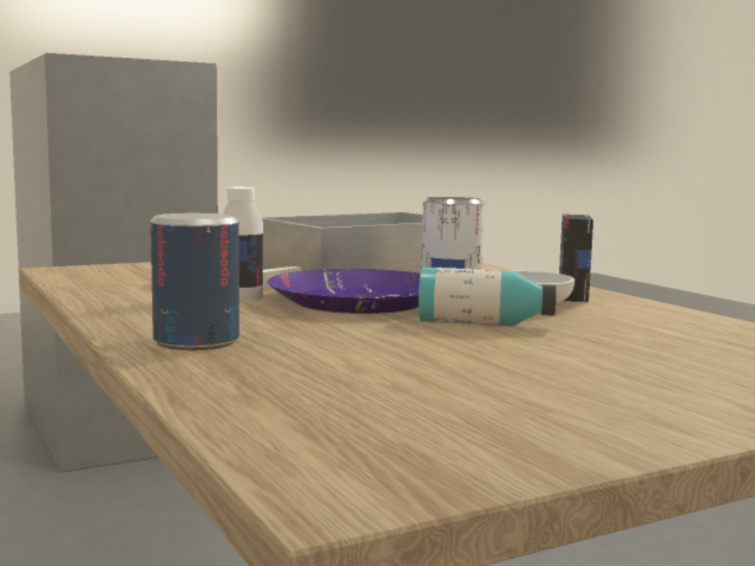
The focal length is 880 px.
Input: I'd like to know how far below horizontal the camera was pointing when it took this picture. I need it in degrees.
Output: 9
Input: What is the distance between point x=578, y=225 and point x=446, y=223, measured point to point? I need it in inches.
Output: 6.0
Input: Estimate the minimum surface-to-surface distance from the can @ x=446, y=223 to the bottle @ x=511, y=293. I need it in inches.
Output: 6.1
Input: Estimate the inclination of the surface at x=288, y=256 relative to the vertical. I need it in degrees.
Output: 0
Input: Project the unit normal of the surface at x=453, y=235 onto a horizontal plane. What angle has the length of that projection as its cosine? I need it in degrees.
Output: 0
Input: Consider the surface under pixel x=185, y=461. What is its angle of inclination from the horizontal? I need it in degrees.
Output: 90
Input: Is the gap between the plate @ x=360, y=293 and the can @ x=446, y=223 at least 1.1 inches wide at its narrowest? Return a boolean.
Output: false
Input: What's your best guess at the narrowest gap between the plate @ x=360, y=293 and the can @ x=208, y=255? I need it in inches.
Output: 4.5
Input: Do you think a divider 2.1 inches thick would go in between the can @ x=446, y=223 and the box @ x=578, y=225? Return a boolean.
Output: true
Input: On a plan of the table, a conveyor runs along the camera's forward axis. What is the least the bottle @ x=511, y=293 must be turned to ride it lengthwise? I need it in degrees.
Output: 81
